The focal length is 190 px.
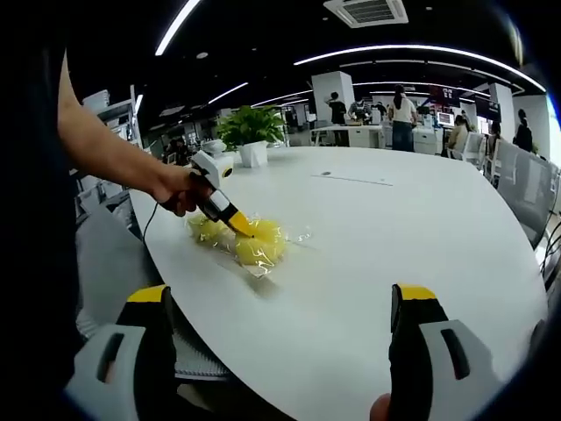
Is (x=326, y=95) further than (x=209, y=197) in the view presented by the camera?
Yes

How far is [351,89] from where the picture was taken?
16.025 ft

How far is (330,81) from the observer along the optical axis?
4.65 meters

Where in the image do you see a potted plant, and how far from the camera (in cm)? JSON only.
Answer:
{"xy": [249, 133], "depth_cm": 86.0}

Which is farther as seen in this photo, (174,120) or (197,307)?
(174,120)

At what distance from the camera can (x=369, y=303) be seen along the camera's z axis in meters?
0.18

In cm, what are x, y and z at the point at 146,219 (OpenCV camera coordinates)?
(-49.4, 4.4, 54.6)

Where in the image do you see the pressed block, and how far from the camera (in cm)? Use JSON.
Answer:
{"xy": [257, 248], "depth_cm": 27.4}

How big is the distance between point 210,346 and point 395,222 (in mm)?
381

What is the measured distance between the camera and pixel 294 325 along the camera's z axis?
178mm

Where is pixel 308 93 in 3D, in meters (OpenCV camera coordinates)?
(0.916, -3.862, 5.361)

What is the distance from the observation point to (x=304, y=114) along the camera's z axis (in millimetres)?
5795

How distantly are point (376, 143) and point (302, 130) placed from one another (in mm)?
3543

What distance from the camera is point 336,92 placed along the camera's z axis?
4.35 m

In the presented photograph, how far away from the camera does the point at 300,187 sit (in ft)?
1.96

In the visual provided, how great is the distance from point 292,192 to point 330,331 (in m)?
0.44

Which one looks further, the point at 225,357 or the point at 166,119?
the point at 166,119

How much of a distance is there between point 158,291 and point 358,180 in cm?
61.4

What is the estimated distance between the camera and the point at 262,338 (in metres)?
0.17
